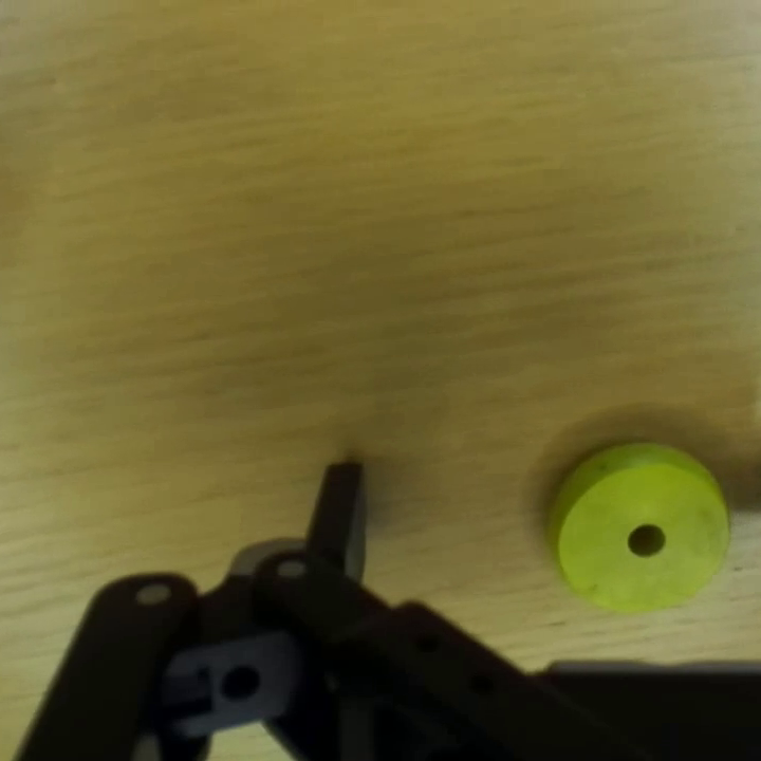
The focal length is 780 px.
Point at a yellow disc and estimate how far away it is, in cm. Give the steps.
Position in the image: (638, 530)
Edges: (549, 527), (728, 527)
Size in the image = 728 - 549 = 179 px
Real size ~ 3.7 cm
Distance from the camera = focal length * real size / size in the image = 780 * 3.7 / 179 = 16.1 cm
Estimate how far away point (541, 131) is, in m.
0.14
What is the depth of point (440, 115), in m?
0.14
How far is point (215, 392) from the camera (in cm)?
15.4
